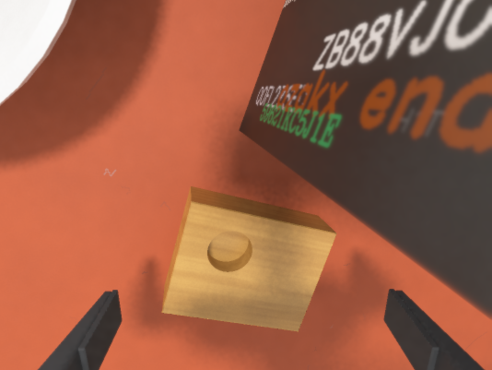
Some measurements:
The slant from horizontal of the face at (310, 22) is 90 deg.
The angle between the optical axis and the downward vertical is 20 deg.
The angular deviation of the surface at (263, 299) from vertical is 90 deg.
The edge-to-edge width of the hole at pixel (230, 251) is 0.023 metres.
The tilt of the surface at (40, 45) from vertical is 90 deg.
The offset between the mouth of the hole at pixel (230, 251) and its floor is 0.010 metres.
